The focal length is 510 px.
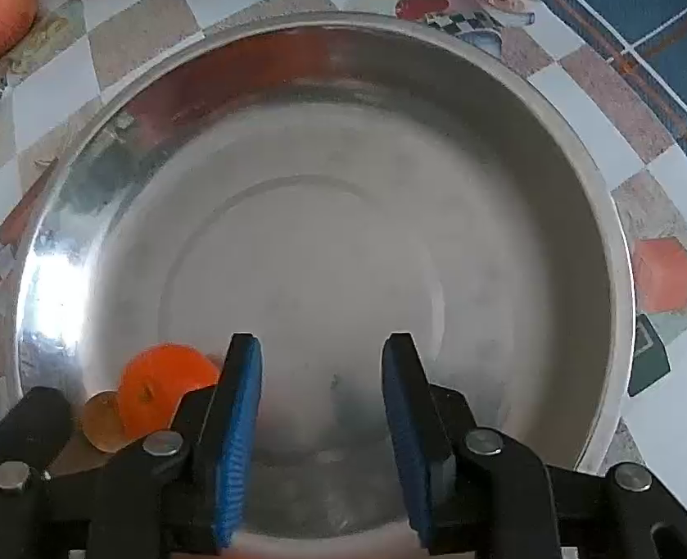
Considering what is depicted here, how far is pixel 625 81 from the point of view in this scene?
0.18 metres

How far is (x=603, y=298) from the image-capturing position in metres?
0.14

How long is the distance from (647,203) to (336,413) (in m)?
0.14

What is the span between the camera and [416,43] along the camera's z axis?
0.17m

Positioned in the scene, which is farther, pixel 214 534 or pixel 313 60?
pixel 313 60

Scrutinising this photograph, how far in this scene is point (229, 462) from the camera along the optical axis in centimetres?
8.4

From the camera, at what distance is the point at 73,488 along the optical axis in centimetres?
7.3

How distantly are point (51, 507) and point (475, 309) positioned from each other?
145 mm

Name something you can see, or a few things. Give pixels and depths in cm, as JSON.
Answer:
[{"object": "bowl", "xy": [319, 21], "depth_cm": 18.3}]

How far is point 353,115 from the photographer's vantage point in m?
0.20

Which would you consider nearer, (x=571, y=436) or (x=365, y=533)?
(x=571, y=436)

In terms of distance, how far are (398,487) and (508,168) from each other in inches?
4.70

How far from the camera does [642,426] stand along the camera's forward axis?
151mm

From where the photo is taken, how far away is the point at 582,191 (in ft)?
0.48

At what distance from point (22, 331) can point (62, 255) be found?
3.9 cm

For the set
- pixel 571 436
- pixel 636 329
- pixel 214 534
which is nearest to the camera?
pixel 214 534

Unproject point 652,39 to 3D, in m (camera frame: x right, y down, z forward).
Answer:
(0.149, -0.107, 0.185)

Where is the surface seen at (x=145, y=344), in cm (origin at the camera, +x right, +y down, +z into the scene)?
(-8.2, 2.9, 19.7)
